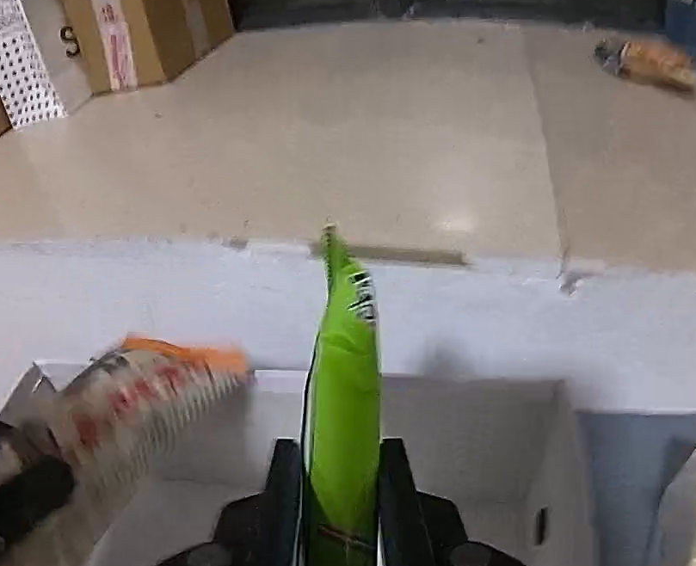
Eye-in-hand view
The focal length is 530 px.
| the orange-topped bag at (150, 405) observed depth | 19.2 centimeters. |
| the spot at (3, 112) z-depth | 58.9 centimeters. |
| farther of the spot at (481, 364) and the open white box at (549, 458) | The spot at (481, 364). |
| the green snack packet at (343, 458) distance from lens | 10.4 centimeters. |
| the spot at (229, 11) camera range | 71.8 centimeters. |
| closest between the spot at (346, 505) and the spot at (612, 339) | The spot at (346, 505). |
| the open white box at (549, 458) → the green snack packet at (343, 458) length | 16.4 centimeters. |
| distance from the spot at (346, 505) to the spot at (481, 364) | 23.5 centimeters. |
